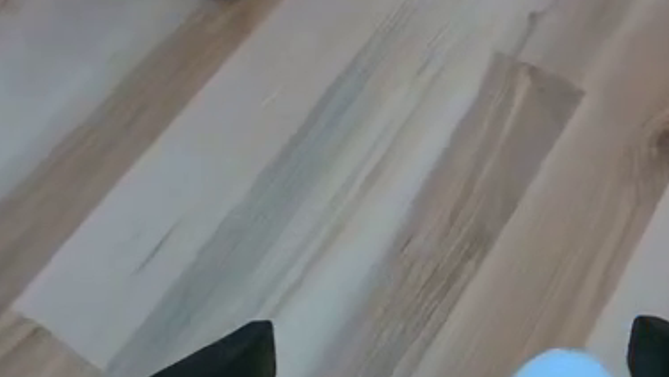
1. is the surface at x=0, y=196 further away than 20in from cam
no
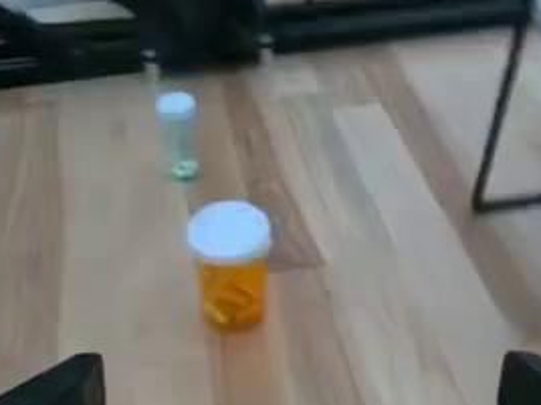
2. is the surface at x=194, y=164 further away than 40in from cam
no
